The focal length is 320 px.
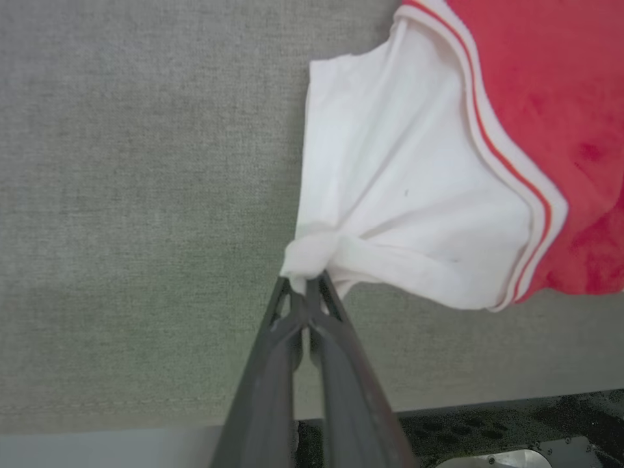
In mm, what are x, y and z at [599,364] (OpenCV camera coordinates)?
(146, 67, 158)

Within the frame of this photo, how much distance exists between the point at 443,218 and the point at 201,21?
0.437ft

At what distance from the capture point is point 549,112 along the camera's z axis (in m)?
0.13

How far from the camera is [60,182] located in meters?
0.13

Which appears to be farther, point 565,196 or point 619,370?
point 619,370

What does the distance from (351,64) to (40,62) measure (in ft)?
0.45

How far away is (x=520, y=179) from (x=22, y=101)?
0.694 feet

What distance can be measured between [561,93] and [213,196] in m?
0.15

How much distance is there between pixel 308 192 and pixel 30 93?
0.13 metres

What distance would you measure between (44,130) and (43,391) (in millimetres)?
113

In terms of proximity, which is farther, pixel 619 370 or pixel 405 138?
pixel 619 370

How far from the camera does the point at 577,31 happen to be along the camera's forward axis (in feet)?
0.43

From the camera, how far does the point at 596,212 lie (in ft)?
0.42

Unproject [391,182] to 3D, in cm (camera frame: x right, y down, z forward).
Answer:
(3.1, -2.0, 12.3)

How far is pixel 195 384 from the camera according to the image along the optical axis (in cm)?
13.9

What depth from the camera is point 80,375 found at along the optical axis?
13.3 centimetres

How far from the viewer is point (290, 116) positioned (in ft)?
0.45

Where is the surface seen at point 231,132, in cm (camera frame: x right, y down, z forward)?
(-3.5, -4.4, 13.6)

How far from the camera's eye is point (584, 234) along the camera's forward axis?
0.13 m

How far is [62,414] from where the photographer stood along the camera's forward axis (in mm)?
133
